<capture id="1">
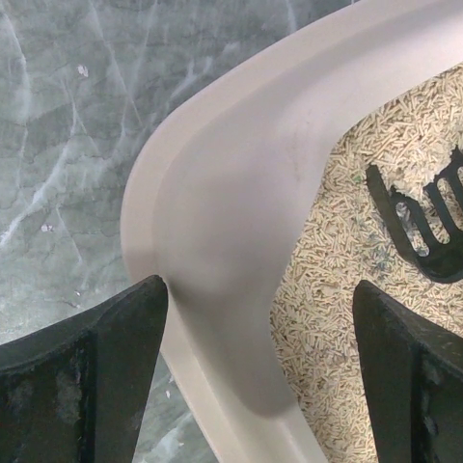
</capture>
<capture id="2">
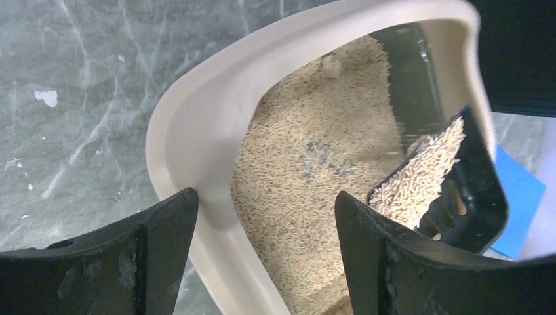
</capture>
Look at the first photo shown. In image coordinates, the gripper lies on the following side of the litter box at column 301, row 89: left.
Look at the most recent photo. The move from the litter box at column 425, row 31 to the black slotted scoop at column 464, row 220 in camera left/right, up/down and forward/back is 2 centimetres to the right, 16 centimetres down and 1 centimetre back.
